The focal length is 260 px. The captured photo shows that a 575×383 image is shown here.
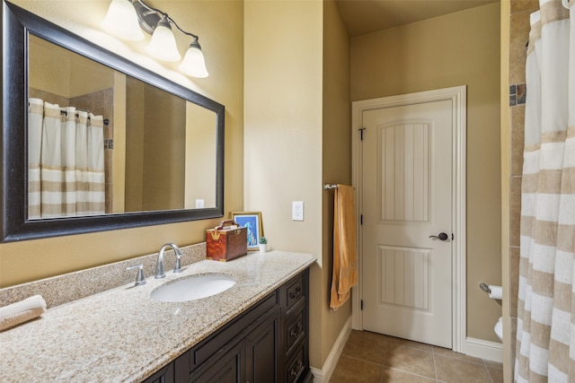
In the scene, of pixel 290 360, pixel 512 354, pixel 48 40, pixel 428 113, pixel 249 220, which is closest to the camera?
pixel 48 40

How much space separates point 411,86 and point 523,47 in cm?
127

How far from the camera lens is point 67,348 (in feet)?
2.17

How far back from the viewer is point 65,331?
748mm

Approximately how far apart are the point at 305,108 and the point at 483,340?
2.32 m

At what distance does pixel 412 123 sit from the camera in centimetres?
232

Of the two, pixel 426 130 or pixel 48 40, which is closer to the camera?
pixel 48 40

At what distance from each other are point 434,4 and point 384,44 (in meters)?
0.46

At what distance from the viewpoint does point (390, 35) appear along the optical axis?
2428 mm

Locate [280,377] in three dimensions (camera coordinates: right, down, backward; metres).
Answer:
(-0.03, 0.95, -1.31)

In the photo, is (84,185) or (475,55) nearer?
(84,185)

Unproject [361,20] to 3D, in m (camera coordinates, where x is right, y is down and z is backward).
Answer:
(0.67, -1.54, -2.31)

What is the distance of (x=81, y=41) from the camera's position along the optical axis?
40.3 inches

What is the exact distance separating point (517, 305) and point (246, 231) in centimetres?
139

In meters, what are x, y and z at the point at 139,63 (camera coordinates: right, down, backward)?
(-0.73, -0.63, -1.26)

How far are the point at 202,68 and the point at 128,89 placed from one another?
463 millimetres

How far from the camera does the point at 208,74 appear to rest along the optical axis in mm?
1668

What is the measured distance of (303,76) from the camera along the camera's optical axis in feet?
5.82

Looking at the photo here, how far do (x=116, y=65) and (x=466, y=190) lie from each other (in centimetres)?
252

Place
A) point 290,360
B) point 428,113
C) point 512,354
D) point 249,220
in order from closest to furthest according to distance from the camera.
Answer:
point 512,354, point 290,360, point 249,220, point 428,113

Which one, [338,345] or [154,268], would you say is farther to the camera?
[338,345]

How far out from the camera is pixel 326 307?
1.81 m

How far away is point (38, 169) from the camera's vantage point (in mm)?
914
